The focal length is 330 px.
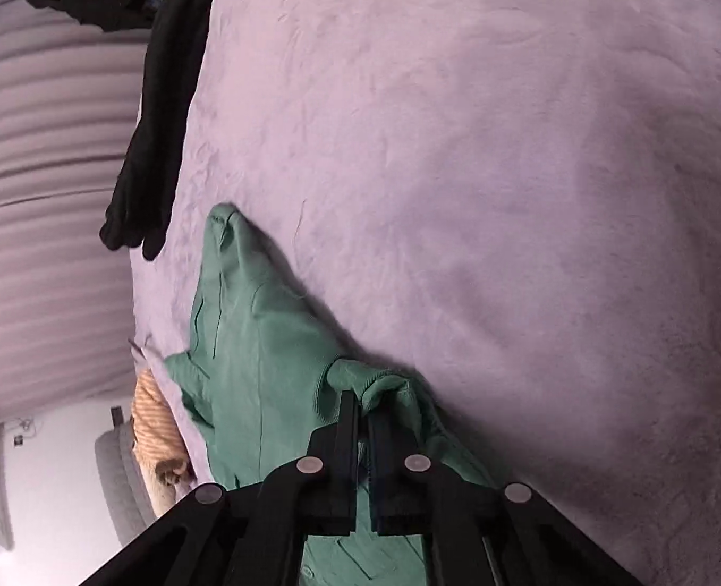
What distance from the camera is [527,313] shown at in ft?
0.237

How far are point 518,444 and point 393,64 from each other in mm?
122

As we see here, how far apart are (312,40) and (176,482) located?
1.113 metres

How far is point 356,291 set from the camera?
0.431 feet

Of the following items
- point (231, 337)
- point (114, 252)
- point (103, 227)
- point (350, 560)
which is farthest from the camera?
point (114, 252)

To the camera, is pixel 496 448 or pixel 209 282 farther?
pixel 209 282

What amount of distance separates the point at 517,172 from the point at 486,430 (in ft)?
0.241

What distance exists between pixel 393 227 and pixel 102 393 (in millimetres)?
2538

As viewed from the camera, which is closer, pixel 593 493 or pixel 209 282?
pixel 593 493

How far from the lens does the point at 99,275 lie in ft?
4.455

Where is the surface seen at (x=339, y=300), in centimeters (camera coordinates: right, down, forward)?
(-0.9, 0.3, 14.3)

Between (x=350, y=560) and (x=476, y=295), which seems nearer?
(x=476, y=295)

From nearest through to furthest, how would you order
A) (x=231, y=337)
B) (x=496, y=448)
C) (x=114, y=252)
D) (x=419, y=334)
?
(x=496, y=448), (x=419, y=334), (x=231, y=337), (x=114, y=252)

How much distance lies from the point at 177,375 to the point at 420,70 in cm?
38.1

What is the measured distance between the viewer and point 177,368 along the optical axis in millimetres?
332

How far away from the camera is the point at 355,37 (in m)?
0.093

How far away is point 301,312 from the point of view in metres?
0.149

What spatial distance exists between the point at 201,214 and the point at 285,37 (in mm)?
179

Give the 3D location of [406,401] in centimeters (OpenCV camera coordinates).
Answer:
(1.5, 3.6, 10.3)

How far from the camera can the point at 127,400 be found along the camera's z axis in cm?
179.5

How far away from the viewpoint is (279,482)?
0.067m

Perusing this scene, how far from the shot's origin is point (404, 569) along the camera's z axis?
0.421ft

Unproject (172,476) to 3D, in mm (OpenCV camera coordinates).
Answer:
(-577, 550, 763)
